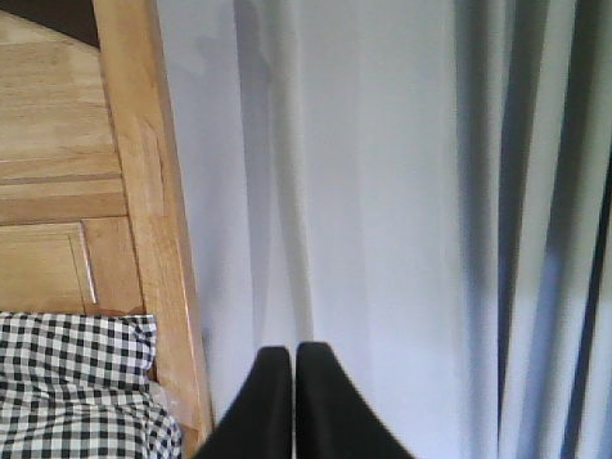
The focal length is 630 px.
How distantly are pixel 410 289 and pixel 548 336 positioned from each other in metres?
0.343

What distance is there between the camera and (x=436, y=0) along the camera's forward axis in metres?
0.852

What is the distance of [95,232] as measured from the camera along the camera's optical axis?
0.817 meters

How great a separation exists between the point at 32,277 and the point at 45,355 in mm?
105

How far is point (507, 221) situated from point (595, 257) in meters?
0.160

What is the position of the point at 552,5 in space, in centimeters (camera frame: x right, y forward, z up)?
(34.6, 91.5, 31.5)

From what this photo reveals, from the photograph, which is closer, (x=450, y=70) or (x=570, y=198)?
(x=450, y=70)

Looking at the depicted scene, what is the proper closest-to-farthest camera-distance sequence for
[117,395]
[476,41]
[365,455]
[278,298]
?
[365,455], [117,395], [476,41], [278,298]

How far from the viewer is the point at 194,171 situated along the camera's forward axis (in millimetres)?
938

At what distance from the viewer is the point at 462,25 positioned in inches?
36.01

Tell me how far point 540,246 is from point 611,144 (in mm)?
187

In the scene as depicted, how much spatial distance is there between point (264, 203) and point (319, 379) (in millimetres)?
871

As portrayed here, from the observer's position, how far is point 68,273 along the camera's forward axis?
829 mm

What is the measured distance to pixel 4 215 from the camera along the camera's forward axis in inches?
31.86

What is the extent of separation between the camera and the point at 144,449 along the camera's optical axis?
29.19 inches

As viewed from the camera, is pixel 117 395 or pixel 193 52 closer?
pixel 117 395

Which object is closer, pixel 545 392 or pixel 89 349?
pixel 89 349

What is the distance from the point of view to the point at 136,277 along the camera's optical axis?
0.835 meters

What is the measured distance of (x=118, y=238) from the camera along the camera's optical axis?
821mm

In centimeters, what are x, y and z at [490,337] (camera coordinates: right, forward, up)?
(31.3, 109.8, -18.4)

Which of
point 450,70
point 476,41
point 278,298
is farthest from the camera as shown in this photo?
point 278,298

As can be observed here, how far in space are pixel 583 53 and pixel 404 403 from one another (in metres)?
0.624

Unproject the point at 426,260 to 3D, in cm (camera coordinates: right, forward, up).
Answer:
(17.7, 94.5, -4.6)
